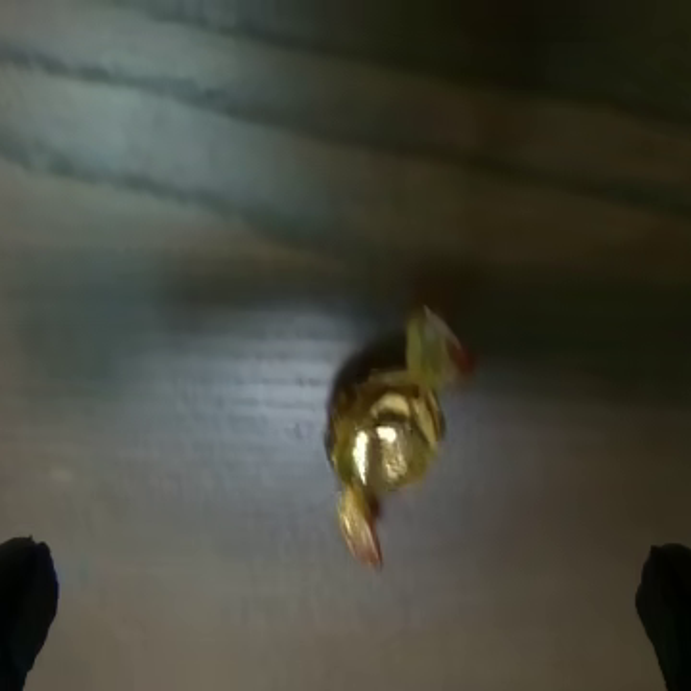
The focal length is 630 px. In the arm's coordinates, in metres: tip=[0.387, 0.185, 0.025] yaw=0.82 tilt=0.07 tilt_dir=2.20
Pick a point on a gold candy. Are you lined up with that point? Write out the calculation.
Gold candy: at (386, 440)
Where the gripper would land: (355, 467)
Gap right in the picture ≈ 0.006 m
Gap up in the picture ≈ 0.005 m
Picture right, in the arm's axes = (cos(yaw), sin(yaw)) = (cos(0.82), sin(0.82)) = (0.682, 0.731)
Picture up, in the arm's axes = (-sin(yaw), cos(yaw)) = (-0.731, 0.682)
Move = gap right × picture right + gap up × picture up = 0.006 × (0.682, 0.731) + 0.005 × (-0.731, 0.682) = (0.000, 0.008) m
New position = tip + move = (0.387, 0.185) + (0.000, 0.008) = (0.387, 0.193) m
Distance to move = √(0.000² + 0.008²) = 0.008 m
Lined up (within 0.02 m)? 0.008 < 0.02, so yes
